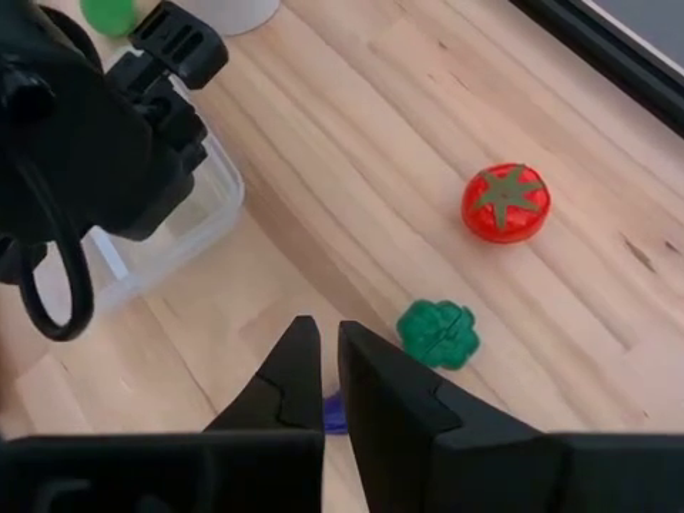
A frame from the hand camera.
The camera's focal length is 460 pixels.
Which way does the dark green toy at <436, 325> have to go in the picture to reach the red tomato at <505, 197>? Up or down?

up

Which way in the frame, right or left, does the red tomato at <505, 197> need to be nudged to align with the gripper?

left

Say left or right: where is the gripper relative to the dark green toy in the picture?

left

